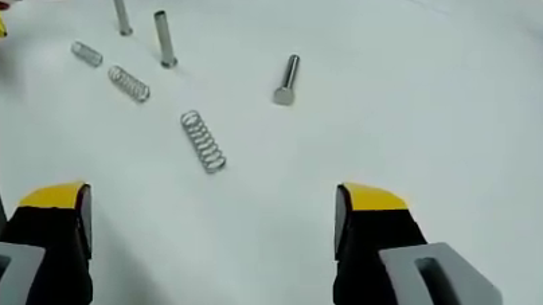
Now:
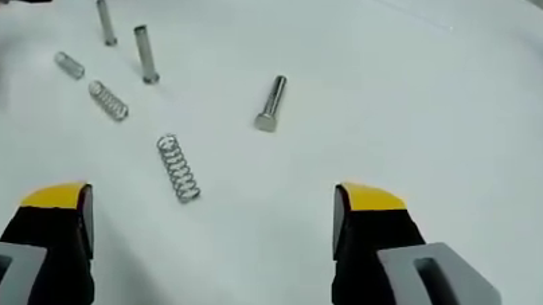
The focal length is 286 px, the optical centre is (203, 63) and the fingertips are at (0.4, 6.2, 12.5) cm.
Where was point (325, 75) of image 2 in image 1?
[334, 55]
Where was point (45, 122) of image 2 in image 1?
[65, 109]
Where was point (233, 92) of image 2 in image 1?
[249, 71]
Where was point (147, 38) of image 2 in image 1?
[166, 23]
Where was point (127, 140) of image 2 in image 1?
[148, 120]
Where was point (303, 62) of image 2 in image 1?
[312, 44]
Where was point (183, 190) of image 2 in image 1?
[209, 161]
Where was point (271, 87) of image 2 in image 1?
[286, 65]
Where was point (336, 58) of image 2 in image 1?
[343, 40]
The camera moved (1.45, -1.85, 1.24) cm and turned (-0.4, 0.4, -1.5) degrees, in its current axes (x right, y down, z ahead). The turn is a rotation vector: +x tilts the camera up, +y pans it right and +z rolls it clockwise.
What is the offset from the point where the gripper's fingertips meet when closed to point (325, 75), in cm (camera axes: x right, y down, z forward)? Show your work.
Match in image 1: (334, 55)
Lens distortion: too large to triangulate
Estimated depth ~ 26.3 cm
Right of the camera ~ 12.0 cm
Down from the camera ~ 1.2 cm
From the fingertips = (right, down, depth) - fingertips = (12.0, 1.2, 26.3) - (0.4, 6.2, 12.5) = (11.6, -5.0, 13.8) cm
Between the fingers? no
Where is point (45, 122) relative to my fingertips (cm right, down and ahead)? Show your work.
Match in image 1: (65, 109)
Lens distortion: too large to triangulate
Estimated depth ~ 23.7 cm
Right of the camera ~ -15.1 cm
Down from the camera ~ 5.6 cm
From the fingertips = (right, down, depth) - fingertips = (-15.1, 5.6, 23.7) - (0.4, 6.2, 12.5) = (-15.5, -0.6, 11.2) cm
Between the fingers? no
